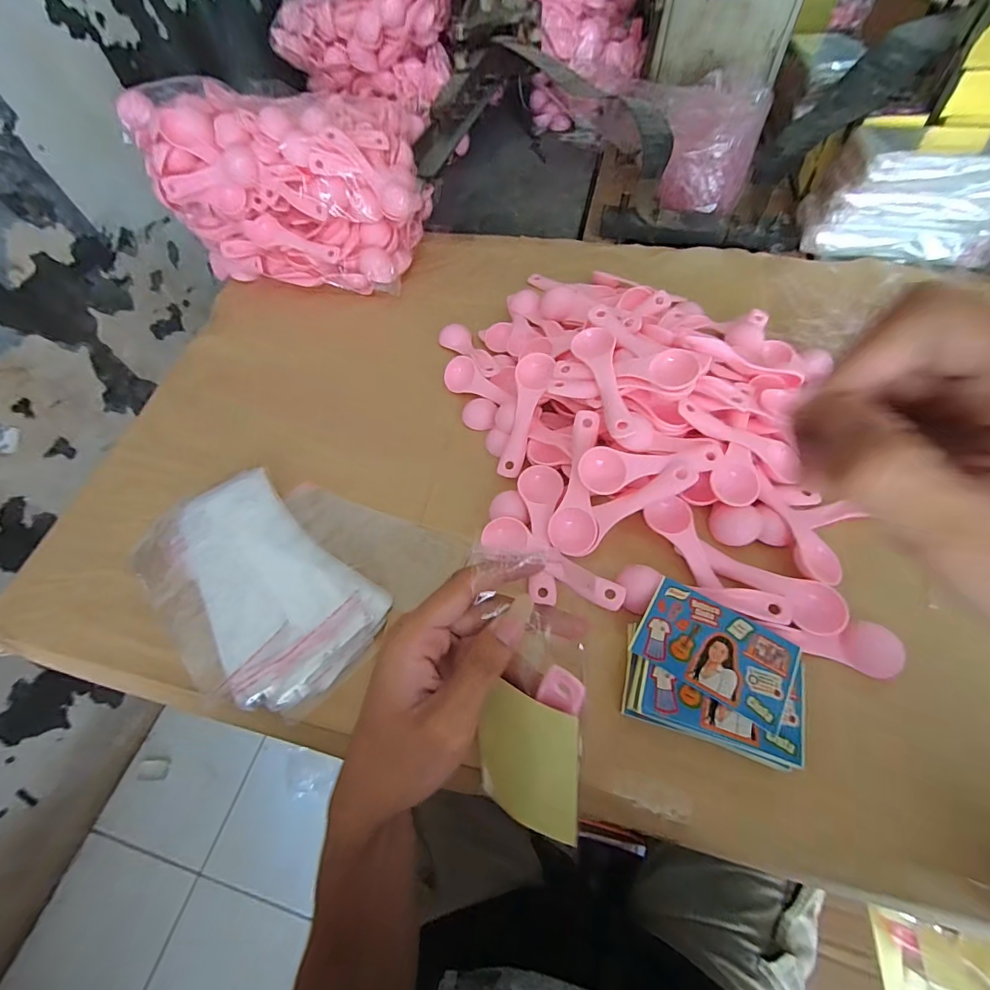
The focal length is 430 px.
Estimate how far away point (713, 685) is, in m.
0.271
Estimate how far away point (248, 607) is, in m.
0.324
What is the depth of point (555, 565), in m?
0.319
